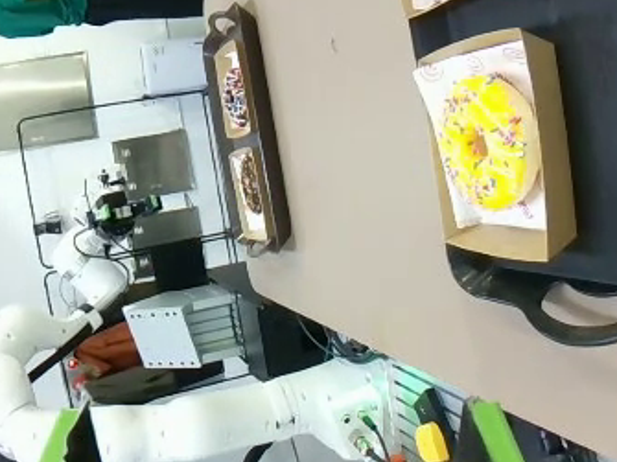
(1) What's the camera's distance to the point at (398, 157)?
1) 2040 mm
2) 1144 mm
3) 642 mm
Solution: 3
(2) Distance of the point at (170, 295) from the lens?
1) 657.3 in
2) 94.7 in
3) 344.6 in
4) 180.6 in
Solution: 2
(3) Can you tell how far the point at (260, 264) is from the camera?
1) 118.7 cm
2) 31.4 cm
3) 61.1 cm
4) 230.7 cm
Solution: 1
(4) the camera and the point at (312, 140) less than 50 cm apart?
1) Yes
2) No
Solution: 2
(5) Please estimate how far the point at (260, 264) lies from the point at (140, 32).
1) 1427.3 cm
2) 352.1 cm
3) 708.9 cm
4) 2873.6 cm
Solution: 2
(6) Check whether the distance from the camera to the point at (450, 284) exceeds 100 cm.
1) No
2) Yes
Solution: 1
